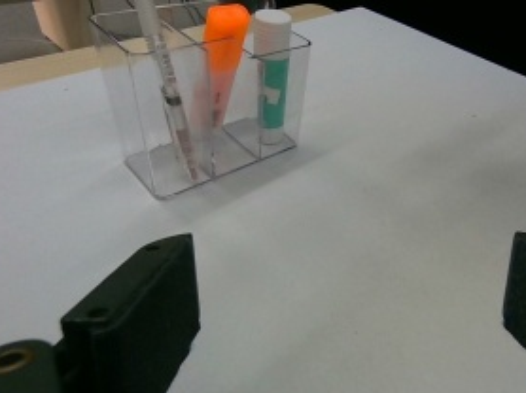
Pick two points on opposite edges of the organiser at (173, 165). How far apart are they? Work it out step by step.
Actual span ≈ 13.7 cm
Edges: (112, 110), (307, 65)
Span in the image = √((307 - 112)² + (110 - 65)²) = 200 px
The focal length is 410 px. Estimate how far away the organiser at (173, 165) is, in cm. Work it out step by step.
Depth = focal length × actual span / span in the image = 410 × 13.7 / 200 = 28.1 cm
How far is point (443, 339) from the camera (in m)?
0.23
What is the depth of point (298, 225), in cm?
28.0
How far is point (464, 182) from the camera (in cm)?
34.3
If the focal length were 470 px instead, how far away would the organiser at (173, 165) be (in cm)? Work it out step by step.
Depth = focal length × actual span / span in the image = 470 × 13.7 / 200 = 32.2 cm
